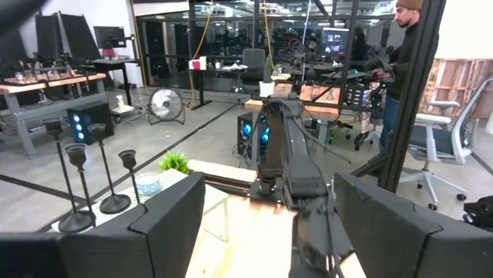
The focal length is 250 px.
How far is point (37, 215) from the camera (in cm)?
174.2
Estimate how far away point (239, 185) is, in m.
1.02
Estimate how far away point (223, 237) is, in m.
0.75
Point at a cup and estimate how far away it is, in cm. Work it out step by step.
Location: (149, 188)
Endpoints: (137, 186), (159, 182)
Size in pixels = √((159 − 137)² + (186 − 182)²) = 22 px
Physical size ≈ 5.5 cm
Depth = focal length × physical size / size in pixels = 250 × 5.5 / 22 = 62.5 cm
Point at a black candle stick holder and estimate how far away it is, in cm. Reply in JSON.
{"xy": [115, 204], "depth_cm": 59.1}
